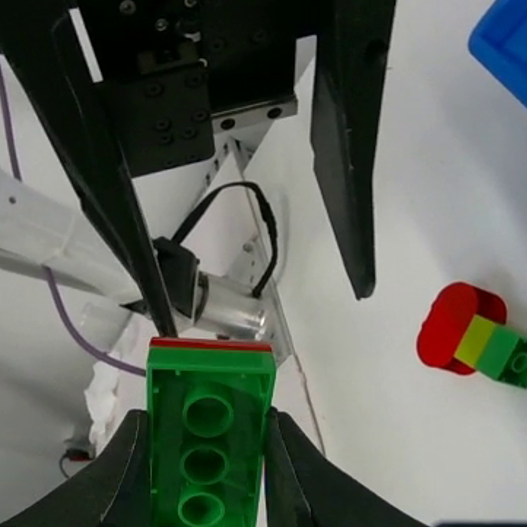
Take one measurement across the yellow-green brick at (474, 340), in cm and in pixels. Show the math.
True span ≈ 3.2 cm
Edge pixels: (463, 362), (486, 319)
Span in pixels = √((486 − 463)² + (362 − 319)²) = 49 px
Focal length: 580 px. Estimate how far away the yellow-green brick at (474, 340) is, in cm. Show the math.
Distance from the camera = focal length × true span / span in pixels = 580 × 3.2 / 49 = 37.9 cm
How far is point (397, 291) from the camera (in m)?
0.49
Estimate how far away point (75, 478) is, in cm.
9.8
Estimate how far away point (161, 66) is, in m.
0.20
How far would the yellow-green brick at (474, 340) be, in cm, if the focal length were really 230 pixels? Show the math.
Distance from the camera = focal length × true span / span in pixels = 230 × 3.2 / 49 = 15.0 cm
